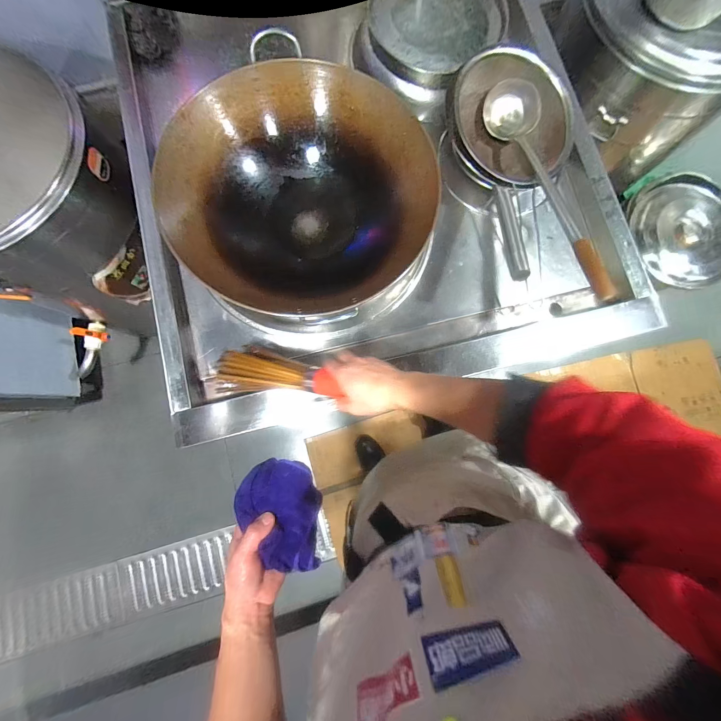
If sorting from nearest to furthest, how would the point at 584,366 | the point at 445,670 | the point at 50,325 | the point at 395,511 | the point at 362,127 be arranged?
the point at 445,670 → the point at 395,511 → the point at 362,127 → the point at 50,325 → the point at 584,366

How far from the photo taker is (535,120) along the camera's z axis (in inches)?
27.24

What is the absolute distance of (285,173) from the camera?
688mm

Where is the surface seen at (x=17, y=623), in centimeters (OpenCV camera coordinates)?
(-139.5, 106.7, 126.6)

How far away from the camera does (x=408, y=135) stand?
0.596 metres

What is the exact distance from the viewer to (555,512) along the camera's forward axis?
38.3 cm

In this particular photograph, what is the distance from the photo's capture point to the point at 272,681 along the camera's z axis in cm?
35.7

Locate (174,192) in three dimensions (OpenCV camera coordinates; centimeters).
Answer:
(-33.0, -29.7, 55.2)

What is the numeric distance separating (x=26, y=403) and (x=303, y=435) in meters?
1.051

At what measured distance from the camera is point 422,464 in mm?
531

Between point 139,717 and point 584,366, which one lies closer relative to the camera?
point 139,717

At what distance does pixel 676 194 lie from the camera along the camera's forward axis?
3.391 feet

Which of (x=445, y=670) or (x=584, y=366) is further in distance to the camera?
(x=584, y=366)

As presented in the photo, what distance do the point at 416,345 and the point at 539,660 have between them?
567mm

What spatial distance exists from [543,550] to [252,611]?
1.124 feet

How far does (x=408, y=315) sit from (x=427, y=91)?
53.2 cm

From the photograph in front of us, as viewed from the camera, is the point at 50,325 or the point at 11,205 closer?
the point at 11,205

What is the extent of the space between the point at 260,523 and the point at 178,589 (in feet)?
4.270

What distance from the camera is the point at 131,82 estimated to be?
2.338 ft

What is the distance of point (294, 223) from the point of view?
2.282 feet

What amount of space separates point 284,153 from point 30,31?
0.774 m

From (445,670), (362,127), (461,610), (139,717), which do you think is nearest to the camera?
(445,670)

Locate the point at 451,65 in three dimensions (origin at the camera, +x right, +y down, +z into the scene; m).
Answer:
(0.200, -0.651, 0.687)
